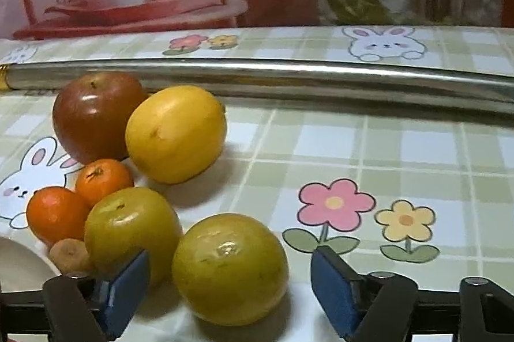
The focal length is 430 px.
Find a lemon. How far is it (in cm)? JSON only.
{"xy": [176, 133], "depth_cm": 23.5}
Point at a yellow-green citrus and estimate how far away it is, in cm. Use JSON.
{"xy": [229, 268], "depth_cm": 16.0}
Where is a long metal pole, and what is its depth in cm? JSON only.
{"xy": [336, 77], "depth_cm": 28.6}
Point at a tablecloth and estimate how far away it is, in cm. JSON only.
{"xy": [509, 212], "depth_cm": 19.1}
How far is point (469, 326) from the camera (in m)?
0.067
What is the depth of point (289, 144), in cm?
27.4
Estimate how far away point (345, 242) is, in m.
0.204
